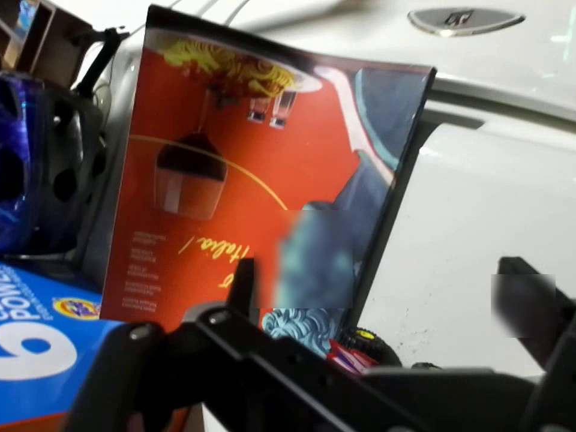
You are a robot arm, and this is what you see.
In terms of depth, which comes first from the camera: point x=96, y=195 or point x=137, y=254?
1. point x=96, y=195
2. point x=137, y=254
2
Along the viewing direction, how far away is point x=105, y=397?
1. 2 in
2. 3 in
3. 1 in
2
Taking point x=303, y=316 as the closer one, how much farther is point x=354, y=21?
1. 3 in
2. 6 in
1
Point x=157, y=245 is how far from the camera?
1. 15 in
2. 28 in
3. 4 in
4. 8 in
1
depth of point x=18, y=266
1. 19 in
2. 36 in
1
